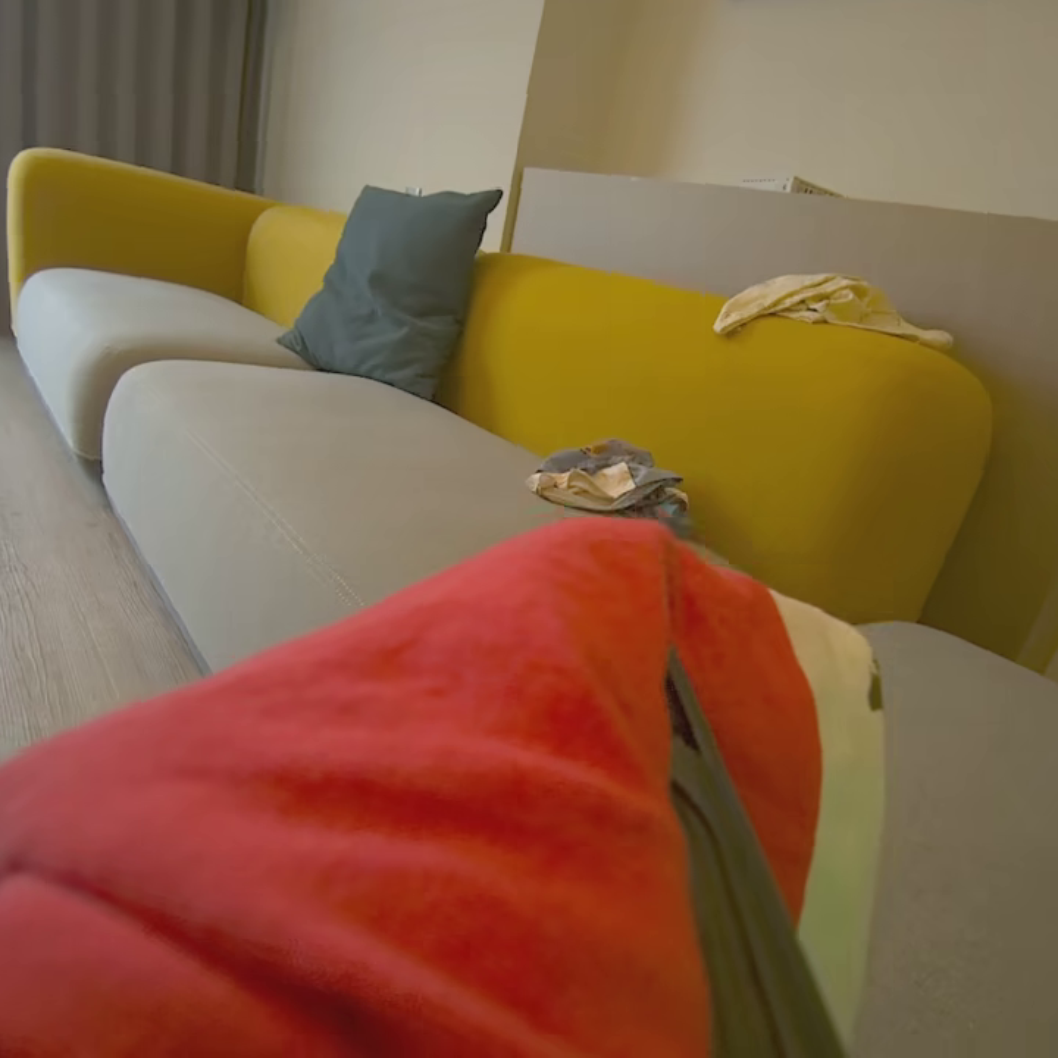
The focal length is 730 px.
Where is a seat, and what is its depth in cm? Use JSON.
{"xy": [105, 321], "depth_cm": 140.5}
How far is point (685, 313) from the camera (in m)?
1.088
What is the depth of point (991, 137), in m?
1.257
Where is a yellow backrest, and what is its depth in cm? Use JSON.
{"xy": [817, 423], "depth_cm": 91.0}
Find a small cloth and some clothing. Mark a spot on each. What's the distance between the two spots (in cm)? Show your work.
Small cloth: at (601, 479), depth ≈ 91.2 cm
Clothing: at (817, 299), depth ≈ 102.7 cm
Difference in the image plane ≈ 40.2 cm
Depth difference = 102.7 − 91.2 = 11.5 cm
Total distance = √(difference in the image plane² + depth difference²) = √(40.2² + 11.5²) = 41.8 cm
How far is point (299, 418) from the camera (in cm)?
106.2
